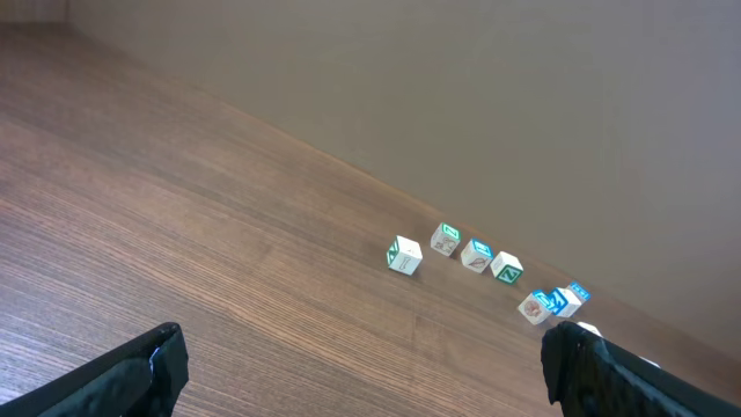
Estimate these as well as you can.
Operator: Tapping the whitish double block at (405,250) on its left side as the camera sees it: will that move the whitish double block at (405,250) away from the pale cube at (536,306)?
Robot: no
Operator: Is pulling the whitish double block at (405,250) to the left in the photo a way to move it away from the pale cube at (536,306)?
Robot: yes
